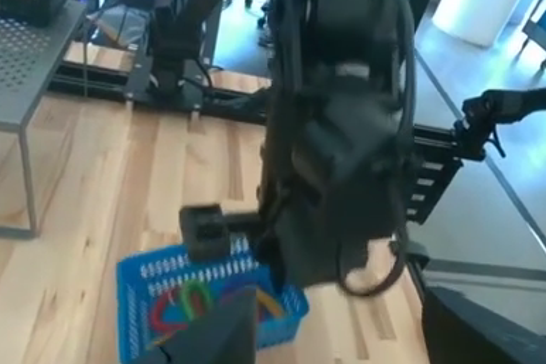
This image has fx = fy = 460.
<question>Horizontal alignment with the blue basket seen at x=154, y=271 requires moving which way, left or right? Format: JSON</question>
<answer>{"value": "left"}</answer>
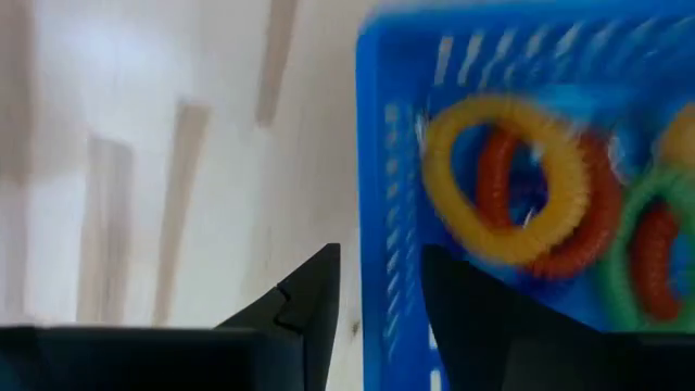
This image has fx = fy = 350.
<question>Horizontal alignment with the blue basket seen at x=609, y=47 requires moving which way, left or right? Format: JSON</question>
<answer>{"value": "right"}</answer>
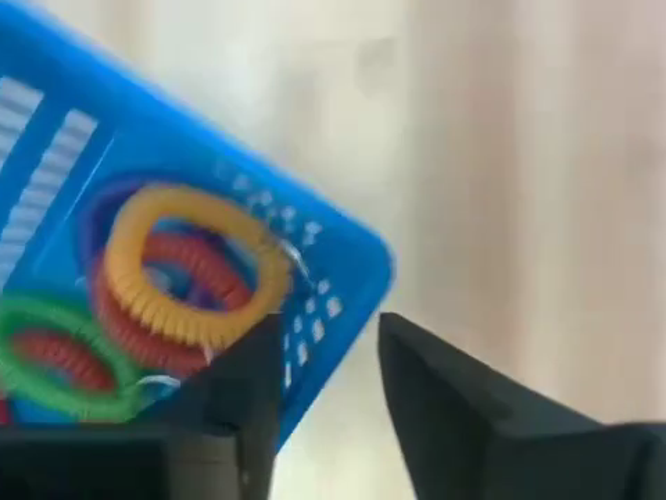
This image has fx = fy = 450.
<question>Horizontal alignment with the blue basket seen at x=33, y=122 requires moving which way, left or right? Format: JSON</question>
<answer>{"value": "left"}</answer>
